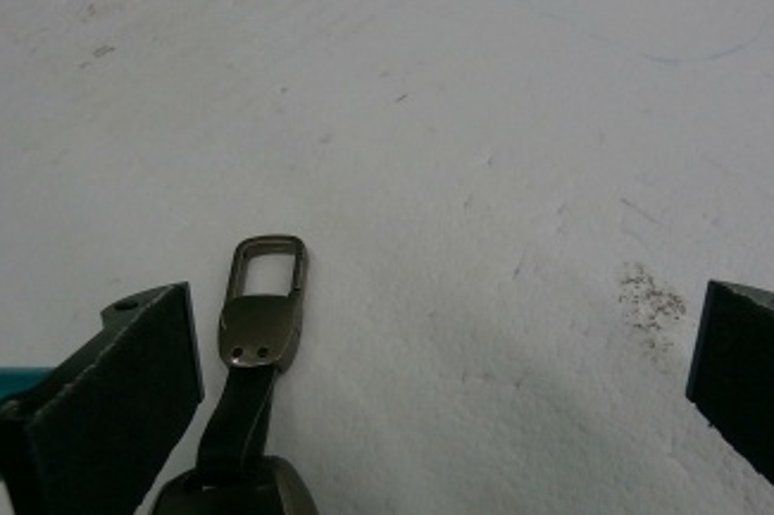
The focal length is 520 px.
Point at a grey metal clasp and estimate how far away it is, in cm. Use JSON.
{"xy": [260, 318], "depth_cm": 13.6}
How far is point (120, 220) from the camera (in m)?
0.164
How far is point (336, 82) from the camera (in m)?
0.193
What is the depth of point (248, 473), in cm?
10.7
